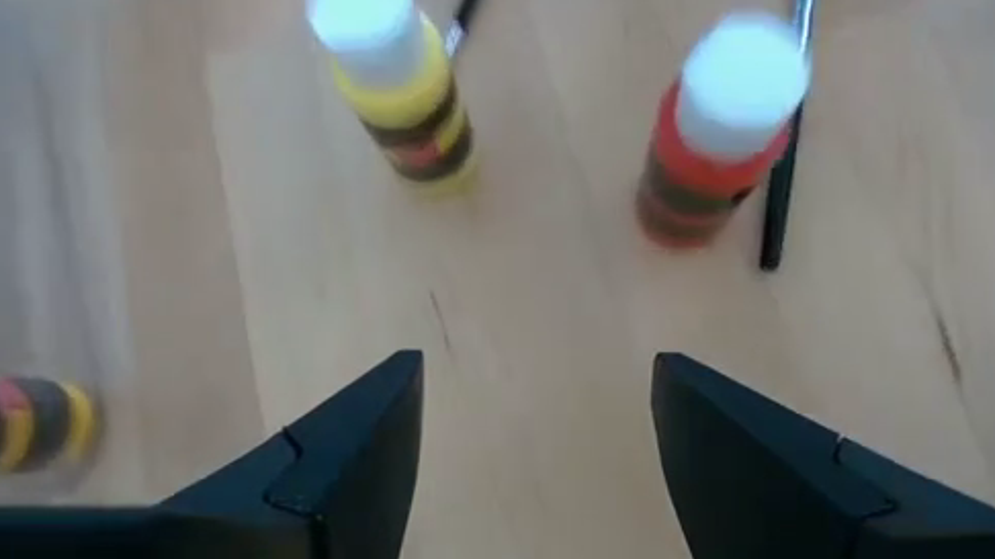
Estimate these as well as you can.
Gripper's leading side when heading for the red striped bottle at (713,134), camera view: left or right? Right.
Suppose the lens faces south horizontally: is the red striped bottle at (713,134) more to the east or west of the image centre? West.
